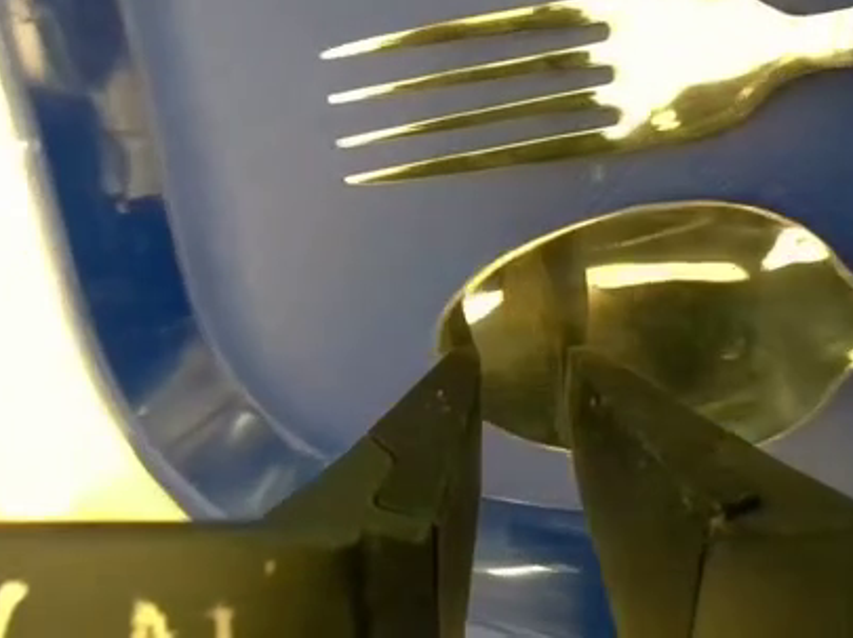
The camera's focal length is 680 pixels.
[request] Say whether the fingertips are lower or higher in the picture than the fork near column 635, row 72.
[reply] The fingertips are lower in the picture.
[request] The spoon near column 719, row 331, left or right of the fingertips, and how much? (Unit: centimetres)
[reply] 2.9 cm to the right, roughly.
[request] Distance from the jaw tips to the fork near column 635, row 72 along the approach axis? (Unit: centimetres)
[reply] Something like 1.6 cm.
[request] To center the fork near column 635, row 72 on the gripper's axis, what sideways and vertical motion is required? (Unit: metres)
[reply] To center the fork near column 635, row 72 on the tool axis, the gripper moves 0.016 m to the right and 0.047 m up.
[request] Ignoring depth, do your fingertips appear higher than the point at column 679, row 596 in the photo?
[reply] Yes.
